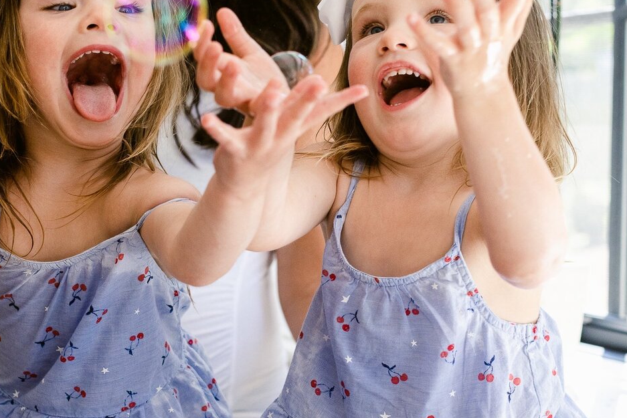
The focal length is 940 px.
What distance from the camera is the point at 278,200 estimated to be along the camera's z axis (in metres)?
0.71

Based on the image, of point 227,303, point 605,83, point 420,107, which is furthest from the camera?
point 605,83

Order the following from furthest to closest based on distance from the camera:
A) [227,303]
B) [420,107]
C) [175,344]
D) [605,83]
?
1. [605,83]
2. [227,303]
3. [175,344]
4. [420,107]

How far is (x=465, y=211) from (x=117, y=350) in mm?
324

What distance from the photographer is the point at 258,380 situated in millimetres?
1247

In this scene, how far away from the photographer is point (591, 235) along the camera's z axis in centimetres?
158

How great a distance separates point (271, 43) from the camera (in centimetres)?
124

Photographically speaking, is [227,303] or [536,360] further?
[227,303]

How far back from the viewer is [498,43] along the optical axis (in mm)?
572

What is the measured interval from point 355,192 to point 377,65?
0.44 feet

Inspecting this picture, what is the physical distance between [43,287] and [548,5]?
101cm

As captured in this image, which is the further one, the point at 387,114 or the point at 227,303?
the point at 227,303

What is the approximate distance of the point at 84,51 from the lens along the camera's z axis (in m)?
0.77

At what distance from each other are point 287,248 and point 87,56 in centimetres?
35

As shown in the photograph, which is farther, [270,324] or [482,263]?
[270,324]

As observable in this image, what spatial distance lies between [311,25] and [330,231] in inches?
19.2

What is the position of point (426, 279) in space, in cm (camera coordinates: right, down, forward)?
(9, 6, 74)

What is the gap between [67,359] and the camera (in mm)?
814

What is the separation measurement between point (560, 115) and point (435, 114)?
0.59 ft

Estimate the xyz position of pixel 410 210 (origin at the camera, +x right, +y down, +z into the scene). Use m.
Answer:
(0.08, 0.00, 0.79)

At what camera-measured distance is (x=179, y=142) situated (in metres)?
1.21

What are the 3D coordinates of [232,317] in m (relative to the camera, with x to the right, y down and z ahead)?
(-0.11, 0.14, 1.23)

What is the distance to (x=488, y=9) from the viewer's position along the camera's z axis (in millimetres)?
560
